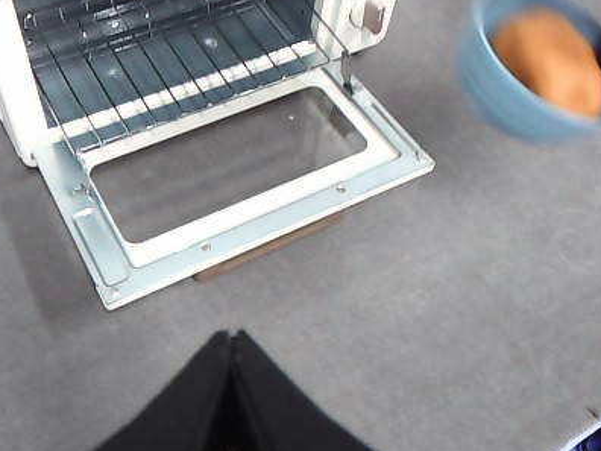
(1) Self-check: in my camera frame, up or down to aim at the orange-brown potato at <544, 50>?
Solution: up
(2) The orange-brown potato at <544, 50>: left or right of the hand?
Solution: right
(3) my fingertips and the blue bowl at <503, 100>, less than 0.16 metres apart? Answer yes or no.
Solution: no
